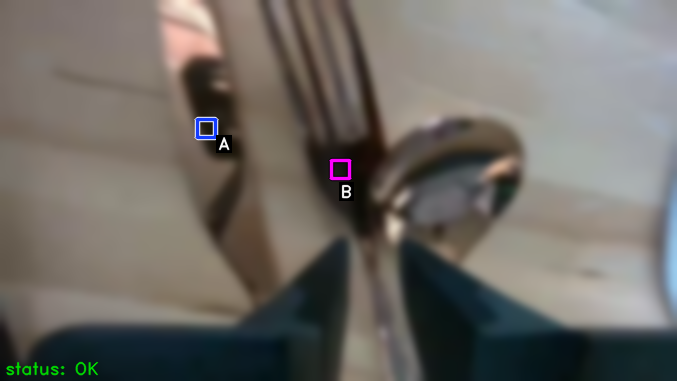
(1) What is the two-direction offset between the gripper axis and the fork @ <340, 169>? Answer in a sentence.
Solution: The planar move that aligns the end effector with the fork @ <340, 169> is 0.4 in left and 1.0 in up.
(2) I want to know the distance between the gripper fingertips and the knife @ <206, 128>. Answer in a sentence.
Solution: The knife @ <206, 128> is located 2.5 in from the end effector's fingertips.
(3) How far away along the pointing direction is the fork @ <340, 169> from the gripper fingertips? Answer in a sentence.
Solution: The approach depth from the fingertips to the fork @ <340, 169> is about 0.3 in.
